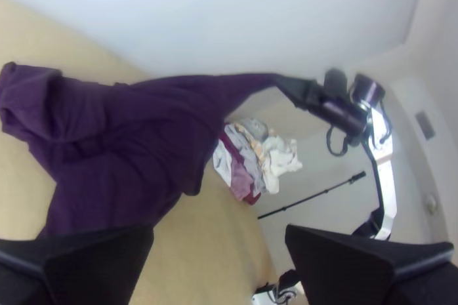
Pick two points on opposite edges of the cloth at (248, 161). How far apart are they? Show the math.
Real size ≈ 25.9 cm
Edges: (231, 124), (262, 192)
Apparent size = sqrt((262 - 231)^2 + (192 - 124)^2) = 75 px
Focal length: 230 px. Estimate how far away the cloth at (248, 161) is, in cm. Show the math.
Distance from the camera = focal length * real size / apparent size = 230 * 25.9 / 75 = 79.4 cm
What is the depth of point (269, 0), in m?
0.538
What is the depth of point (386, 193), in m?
0.402
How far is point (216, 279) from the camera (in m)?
0.458
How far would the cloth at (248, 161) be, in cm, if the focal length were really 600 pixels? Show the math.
Distance from the camera = focal length * real size / apparent size = 600 * 25.9 / 75 = 207.2 cm
